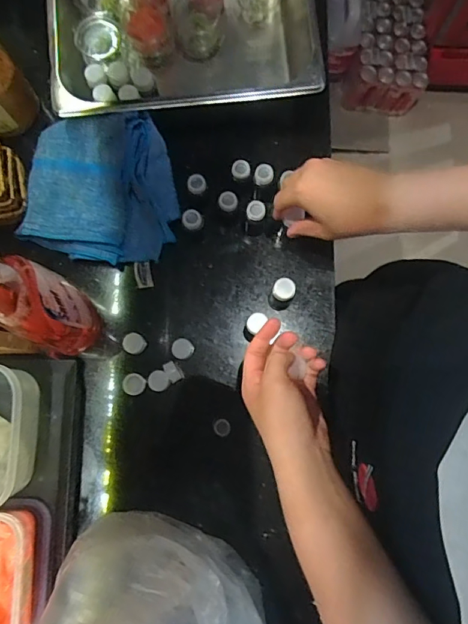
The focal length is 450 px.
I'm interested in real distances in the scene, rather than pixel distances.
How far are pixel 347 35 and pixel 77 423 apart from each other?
55.56 inches

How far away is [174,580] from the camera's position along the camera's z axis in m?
0.412

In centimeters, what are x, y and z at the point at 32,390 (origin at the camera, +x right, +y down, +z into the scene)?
(-24.6, 9.5, 55.3)

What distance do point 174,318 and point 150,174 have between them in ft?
0.606

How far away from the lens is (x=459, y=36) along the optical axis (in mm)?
1389

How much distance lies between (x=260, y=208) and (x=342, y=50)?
1169mm

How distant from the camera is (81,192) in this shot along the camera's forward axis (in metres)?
0.579

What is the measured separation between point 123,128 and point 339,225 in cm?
28.1

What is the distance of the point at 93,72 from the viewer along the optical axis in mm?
583

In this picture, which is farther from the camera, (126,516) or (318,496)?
(126,516)

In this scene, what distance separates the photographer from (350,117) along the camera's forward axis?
1541 mm

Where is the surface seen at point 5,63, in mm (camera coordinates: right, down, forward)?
(-287, -312, 571)

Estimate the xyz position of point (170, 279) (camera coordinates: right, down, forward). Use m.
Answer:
(-0.082, -0.042, 0.589)

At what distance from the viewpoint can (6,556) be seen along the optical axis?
496mm

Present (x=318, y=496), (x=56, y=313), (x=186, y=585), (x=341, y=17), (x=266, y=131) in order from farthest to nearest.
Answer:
(x=341, y=17)
(x=266, y=131)
(x=56, y=313)
(x=186, y=585)
(x=318, y=496)

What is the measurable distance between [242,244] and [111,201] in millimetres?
177

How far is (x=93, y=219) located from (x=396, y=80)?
1.274m

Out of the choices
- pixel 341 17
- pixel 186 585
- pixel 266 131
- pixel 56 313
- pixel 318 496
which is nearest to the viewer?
pixel 318 496

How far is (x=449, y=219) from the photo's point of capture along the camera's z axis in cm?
42.2

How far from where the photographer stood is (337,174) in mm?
451

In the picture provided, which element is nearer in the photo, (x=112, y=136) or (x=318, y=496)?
(x=318, y=496)

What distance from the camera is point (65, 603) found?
0.398 meters

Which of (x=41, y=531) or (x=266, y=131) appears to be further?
(x=266, y=131)
